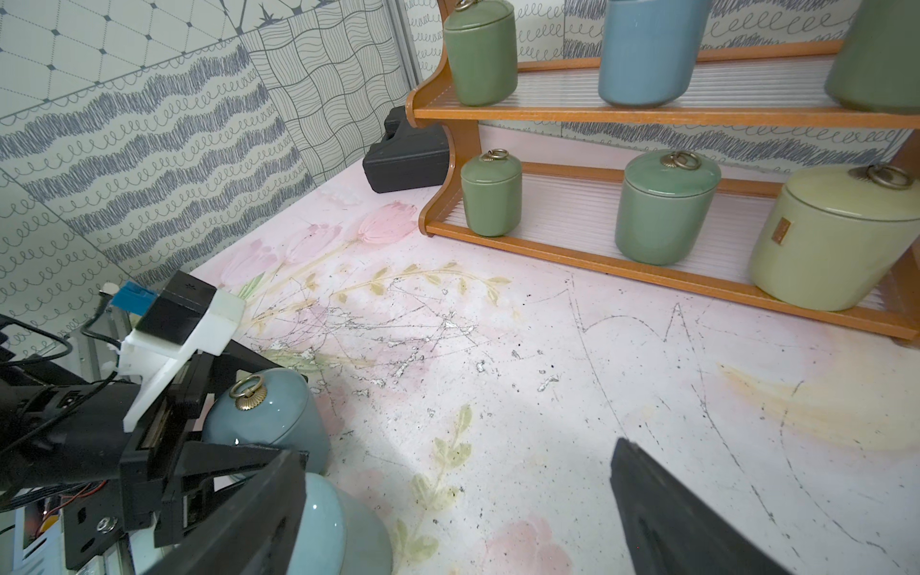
How far do the fingertips need to slide left or right to match up with the green jar seen at (669, 180) in centimeters?
right by 19.3
How much must you move, and which ways, to put your fingers on the light blue glossy ceramic canister seen at (653, 30) in centimeters?
right by 14.8, then up by 13.7, then forward by 23.6
Work out how far the green jar seen at (669, 180) is from the camera's viewpoint. I need it in centimeters. Leave out the unit.
29.4
how to center the jaws on the green canister seen at (490, 174)? left or right, up or down, how much
I need it in centimeters.
right by 3.7, then up by 2.4
